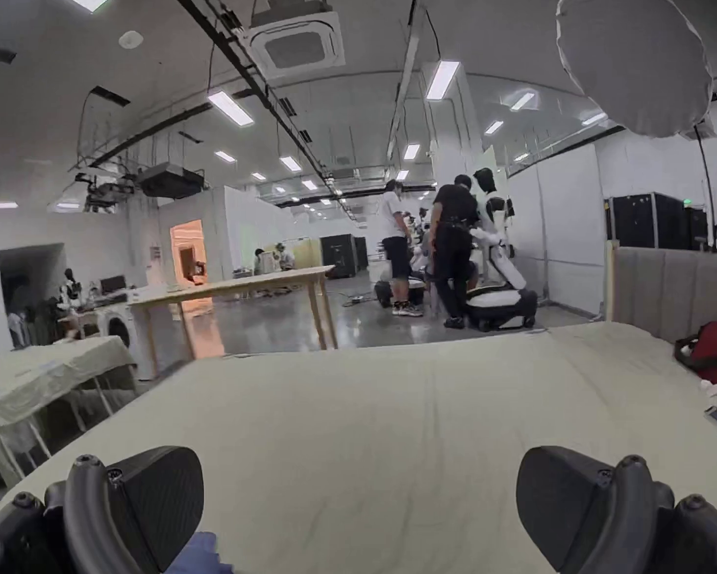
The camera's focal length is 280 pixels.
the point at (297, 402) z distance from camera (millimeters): 700
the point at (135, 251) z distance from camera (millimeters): 5880
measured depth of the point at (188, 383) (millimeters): 889
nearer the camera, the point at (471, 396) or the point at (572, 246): point at (471, 396)
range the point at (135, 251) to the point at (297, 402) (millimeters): 7852
